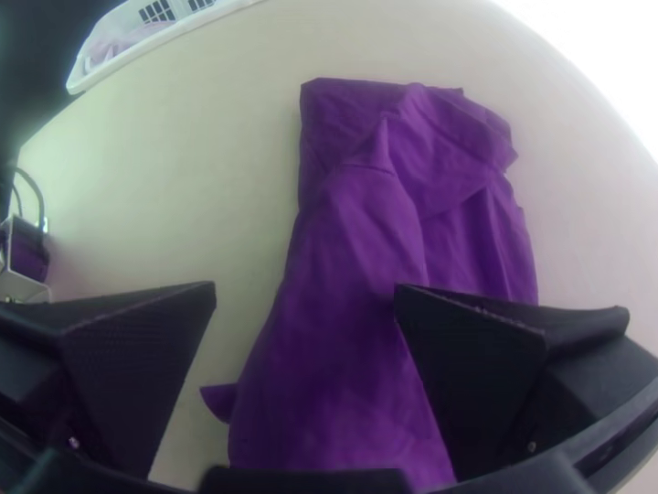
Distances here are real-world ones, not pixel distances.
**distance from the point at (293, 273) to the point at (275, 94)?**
Close to 21.6 centimeters.

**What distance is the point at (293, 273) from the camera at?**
Estimated at 11.5 centimeters.

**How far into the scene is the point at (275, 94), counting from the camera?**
About 26.6 centimeters from the camera.

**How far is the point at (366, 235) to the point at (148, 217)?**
About 20.5 centimeters apart.

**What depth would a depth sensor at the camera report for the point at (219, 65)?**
It's roughly 29.2 centimeters from the lens.

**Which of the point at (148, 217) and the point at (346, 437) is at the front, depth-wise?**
the point at (346, 437)

